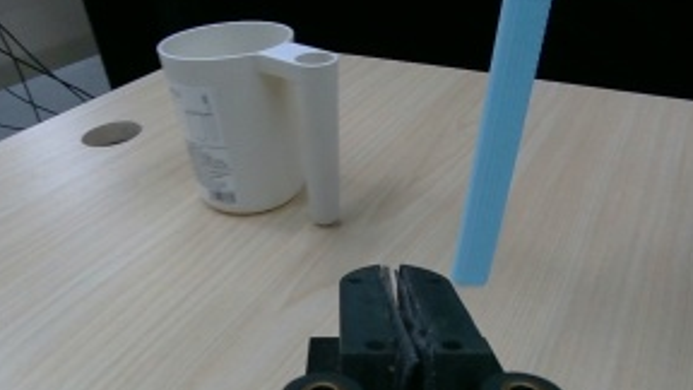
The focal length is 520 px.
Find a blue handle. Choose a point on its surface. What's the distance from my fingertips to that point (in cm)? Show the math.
Where the fingertips would meet: at (393, 306), depth ~ 11.4 cm
Blue handle: at (501, 140), depth ~ 14.7 cm
Forward = object depth - fingertip depth = 14.7 - 11.4 = 3.3 cm
Right of the fingertips ~ 3.3 cm
Down from the fingertips ~ -4.4 cm
Straight-line distance = sqrt(forward**2 + right**2 + down**2) = sqrt(3.3**2 + 3.3**2 + (-4.4)**2) = 6.4 cm
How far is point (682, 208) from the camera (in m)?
0.32
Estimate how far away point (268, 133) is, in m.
0.30
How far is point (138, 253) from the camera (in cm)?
30.4
